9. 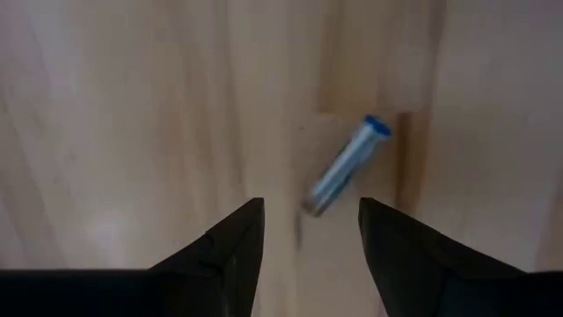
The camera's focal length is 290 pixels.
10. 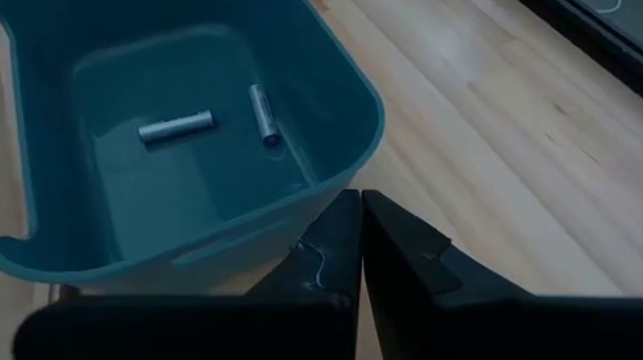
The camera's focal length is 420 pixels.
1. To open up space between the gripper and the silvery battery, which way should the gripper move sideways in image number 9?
left
